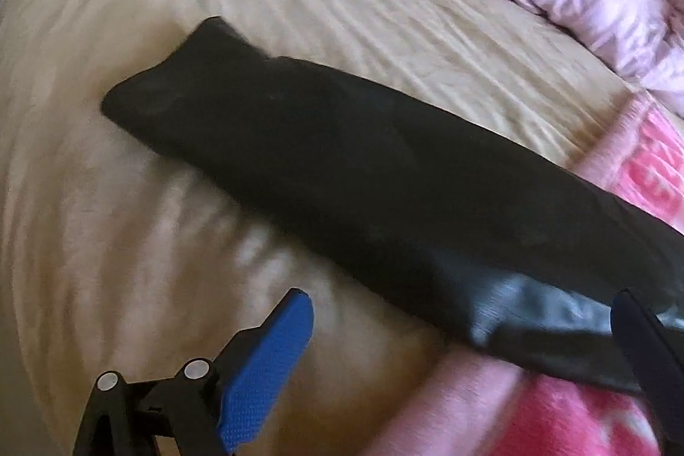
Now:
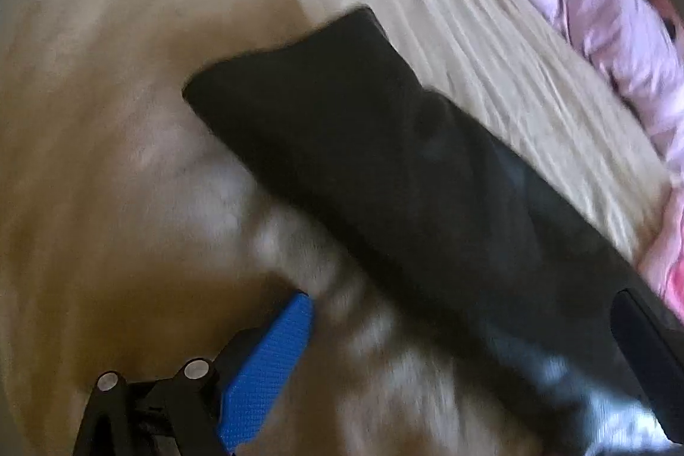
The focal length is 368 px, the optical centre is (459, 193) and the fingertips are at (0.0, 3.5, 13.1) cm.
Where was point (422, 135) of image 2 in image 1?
[265, 92]
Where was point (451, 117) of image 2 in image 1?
[296, 73]
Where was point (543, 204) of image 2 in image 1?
[419, 121]
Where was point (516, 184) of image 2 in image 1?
[380, 109]
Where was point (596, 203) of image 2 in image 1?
[508, 116]
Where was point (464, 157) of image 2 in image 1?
[307, 98]
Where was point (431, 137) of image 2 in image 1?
[273, 91]
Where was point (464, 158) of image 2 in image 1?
[307, 99]
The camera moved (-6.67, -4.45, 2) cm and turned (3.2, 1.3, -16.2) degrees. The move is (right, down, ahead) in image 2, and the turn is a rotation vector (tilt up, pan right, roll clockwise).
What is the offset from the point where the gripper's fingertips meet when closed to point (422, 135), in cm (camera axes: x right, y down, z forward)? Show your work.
Same point in image 1: (265, 92)
Lens distortion: too large to triangulate
Estimated depth ≈ 14.0 cm
Right of the camera = (x - centre x) · depth / focal length = (422 - 459) · 14.0 / 368 = -1.4 cm
Down from the camera = (y - centre y) · depth / focal length = (135 - 193) · 14.0 / 368 = -2.2 cm
From the fingertips = (right, down, depth) - fingertips = (-1.4, -2.2, 14.0) - (0.0, 3.5, 13.1) = (-1.4, -5.7, 0.9) cm
Between the fingers? no
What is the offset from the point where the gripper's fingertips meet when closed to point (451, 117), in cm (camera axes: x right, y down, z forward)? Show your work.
Same point in image 1: (296, 73)
Lens distortion: too large to triangulate
Estimated depth ≈ 16.2 cm
Right of the camera = (x - centre x) · depth / focal length = (451 - 459) · 16.2 / 368 = -0.4 cm
Down from the camera = (y - centre y) · depth / focal length = (117 - 193) · 16.2 / 368 = -3.3 cm
From the fingertips = (right, down, depth) - fingertips = (-0.4, -3.3, 16.2) - (0.0, 3.5, 13.1) = (-0.4, -6.8, 3.1) cm
Between the fingers? no
